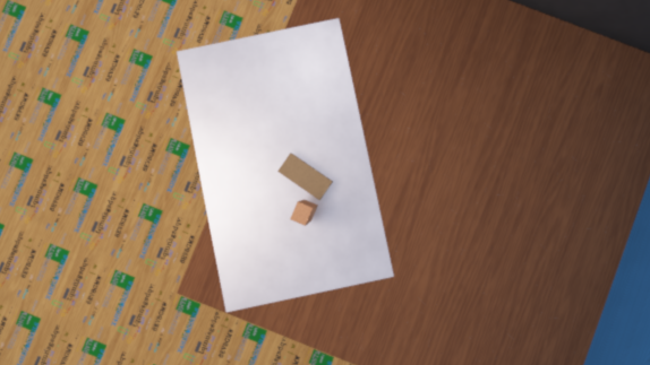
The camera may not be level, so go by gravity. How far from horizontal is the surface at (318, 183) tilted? 0°
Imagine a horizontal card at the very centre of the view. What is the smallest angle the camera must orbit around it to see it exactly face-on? 4°
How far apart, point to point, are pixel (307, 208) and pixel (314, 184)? 9.7 cm
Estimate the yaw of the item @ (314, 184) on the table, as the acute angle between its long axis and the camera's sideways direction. 35°
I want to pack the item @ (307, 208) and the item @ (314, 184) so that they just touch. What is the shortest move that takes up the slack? 1.1 cm
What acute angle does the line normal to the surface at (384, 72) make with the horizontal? 90°
